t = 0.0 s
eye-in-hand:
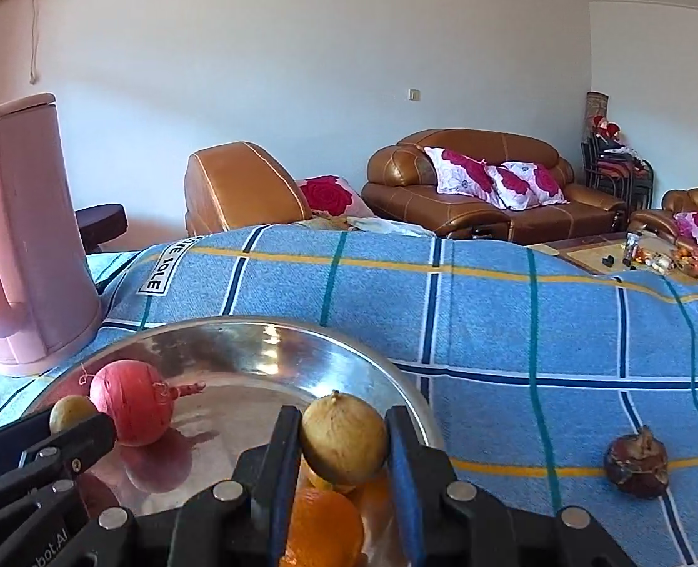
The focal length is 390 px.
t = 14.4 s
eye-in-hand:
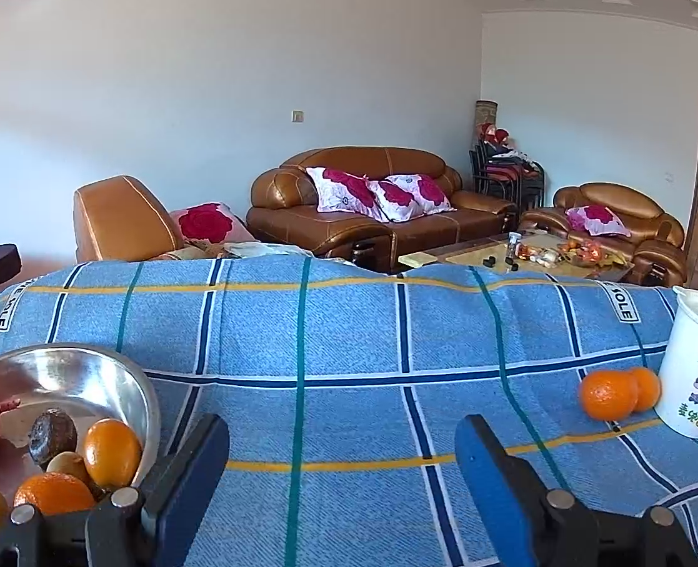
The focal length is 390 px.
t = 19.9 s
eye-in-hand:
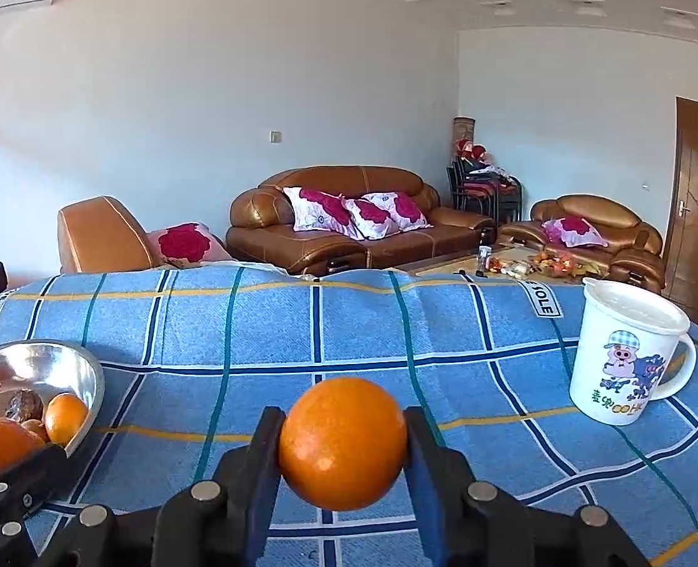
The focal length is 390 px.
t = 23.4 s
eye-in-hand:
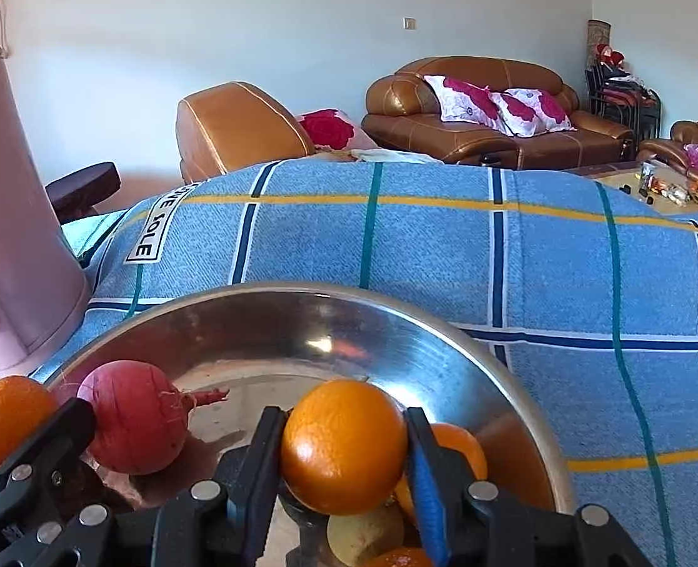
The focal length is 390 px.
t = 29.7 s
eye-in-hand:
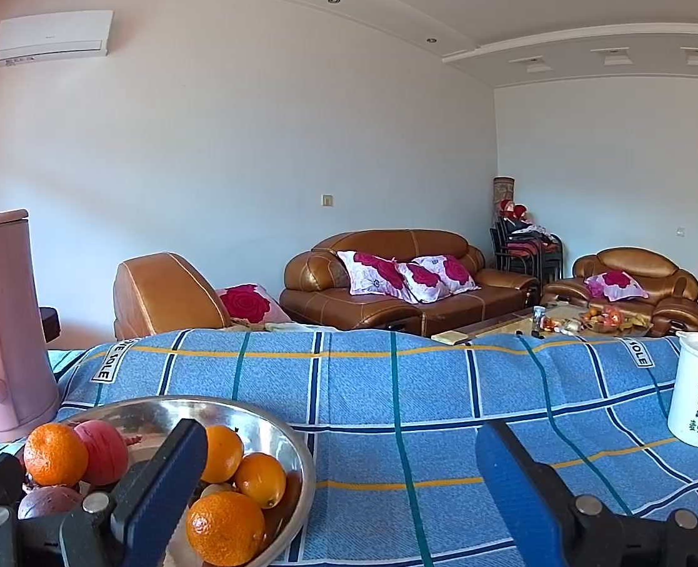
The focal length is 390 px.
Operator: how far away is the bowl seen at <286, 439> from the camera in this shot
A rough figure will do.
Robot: 26 cm.
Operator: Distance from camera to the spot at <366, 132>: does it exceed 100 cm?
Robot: yep
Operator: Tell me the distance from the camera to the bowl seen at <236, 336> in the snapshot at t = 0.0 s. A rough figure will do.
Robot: The depth is 25 cm.
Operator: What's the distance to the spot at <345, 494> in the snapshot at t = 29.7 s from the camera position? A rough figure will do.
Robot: It's 24 cm away.
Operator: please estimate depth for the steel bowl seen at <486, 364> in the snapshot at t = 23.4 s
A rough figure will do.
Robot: Somewhere near 14 cm.
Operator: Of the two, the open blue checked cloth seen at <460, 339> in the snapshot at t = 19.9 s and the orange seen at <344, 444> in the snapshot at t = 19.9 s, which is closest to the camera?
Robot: Closer: the orange
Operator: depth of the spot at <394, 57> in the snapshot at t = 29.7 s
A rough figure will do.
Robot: Depth: 329 cm.
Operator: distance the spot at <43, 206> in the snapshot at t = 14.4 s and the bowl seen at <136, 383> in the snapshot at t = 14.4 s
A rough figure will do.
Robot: It's about 230 cm.
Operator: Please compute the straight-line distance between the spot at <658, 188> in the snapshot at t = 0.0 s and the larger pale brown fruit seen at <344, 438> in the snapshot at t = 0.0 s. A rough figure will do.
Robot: Roughly 441 cm in a straight line.
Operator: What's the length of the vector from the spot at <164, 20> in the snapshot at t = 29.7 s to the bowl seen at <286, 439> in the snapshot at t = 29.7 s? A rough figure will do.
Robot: Approximately 292 cm.
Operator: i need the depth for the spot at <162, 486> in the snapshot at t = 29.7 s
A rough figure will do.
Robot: Maybe 8 cm.
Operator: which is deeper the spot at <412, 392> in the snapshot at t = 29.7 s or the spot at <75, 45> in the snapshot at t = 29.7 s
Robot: The spot at <75, 45> in the snapshot at t = 29.7 s is the more distant one.
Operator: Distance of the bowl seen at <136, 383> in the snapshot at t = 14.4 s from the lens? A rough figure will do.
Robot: Depth: 21 cm.
